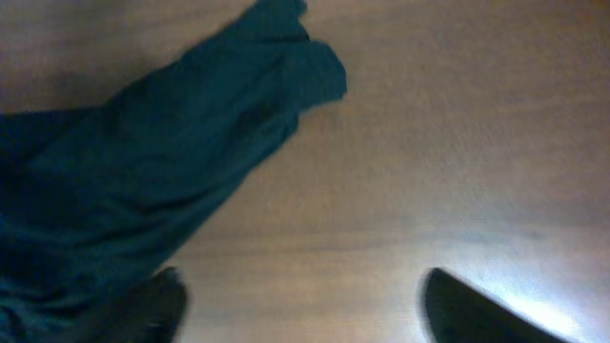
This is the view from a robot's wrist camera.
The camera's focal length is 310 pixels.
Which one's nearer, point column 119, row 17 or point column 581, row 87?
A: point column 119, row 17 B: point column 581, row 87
B

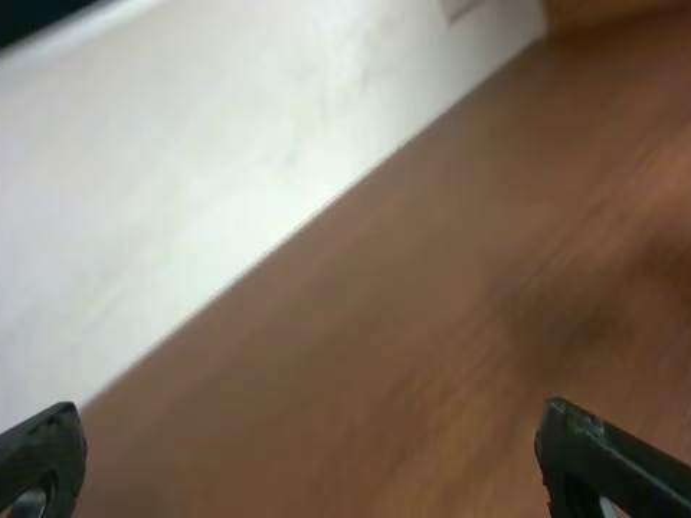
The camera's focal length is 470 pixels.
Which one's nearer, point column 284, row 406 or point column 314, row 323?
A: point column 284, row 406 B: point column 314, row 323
A

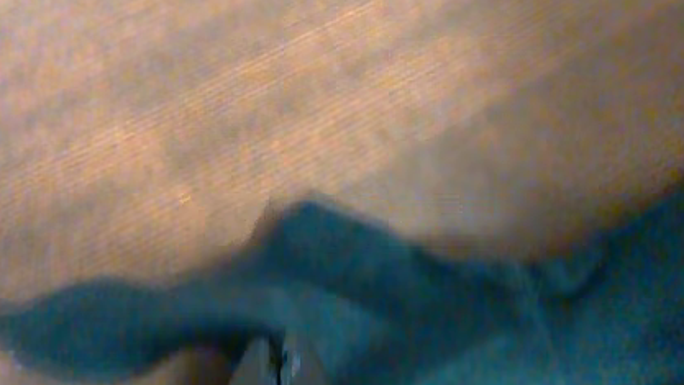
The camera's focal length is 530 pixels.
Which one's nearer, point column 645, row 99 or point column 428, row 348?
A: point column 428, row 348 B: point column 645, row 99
A

